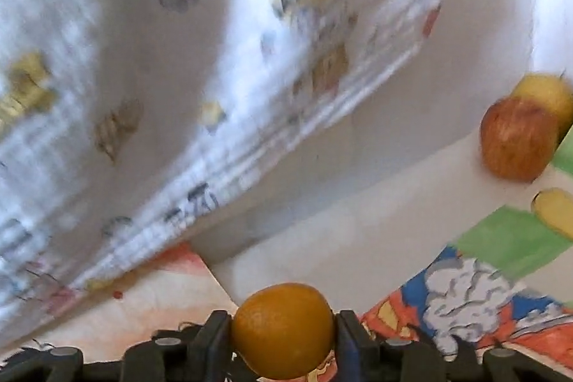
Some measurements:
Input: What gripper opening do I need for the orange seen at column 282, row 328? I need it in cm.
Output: 3.1
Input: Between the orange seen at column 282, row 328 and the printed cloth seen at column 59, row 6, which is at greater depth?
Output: printed cloth
